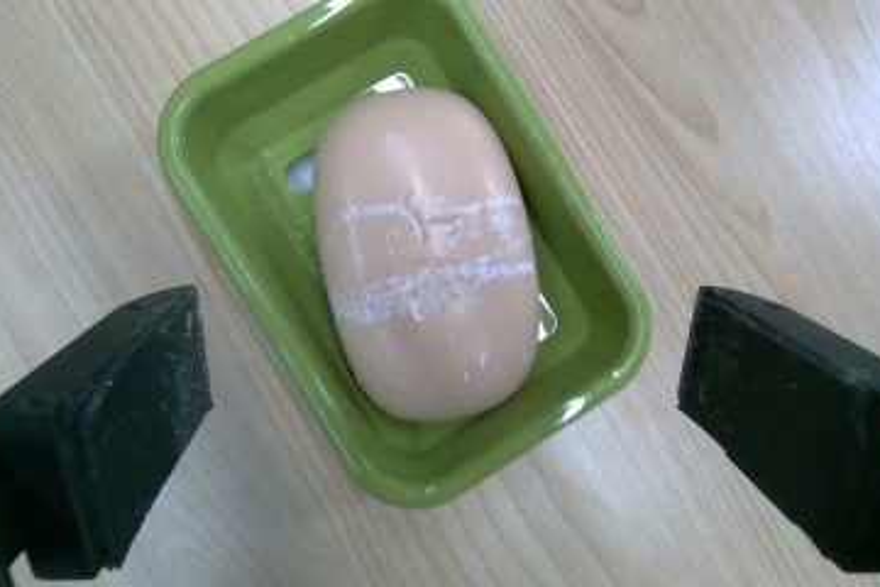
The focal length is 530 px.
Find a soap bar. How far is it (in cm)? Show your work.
Pixel: (429, 253)
Endpoints: (396, 94), (461, 420)
Size in the image = √((461 − 396)² + (420 − 94)²) = 332 px
Real size ≈ 8.9 cm
Distance from the camera = focal length × real size ÷ size in the image = 530 × 8.9 ÷ 332 = 14.2 cm
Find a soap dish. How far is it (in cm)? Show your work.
Pixel: (201, 135)
Endpoints: (257, 326), (557, 146)
Size in the image = √((557 − 257)² + (326 − 146)²) = 350 px
Real size ≈ 9.0 cm
Distance from the camera = focal length × real size ÷ size in the image = 530 × 9.0 ÷ 350 = 13.6 cm
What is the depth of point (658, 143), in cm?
18.2
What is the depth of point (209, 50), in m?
0.17
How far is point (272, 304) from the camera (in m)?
0.13
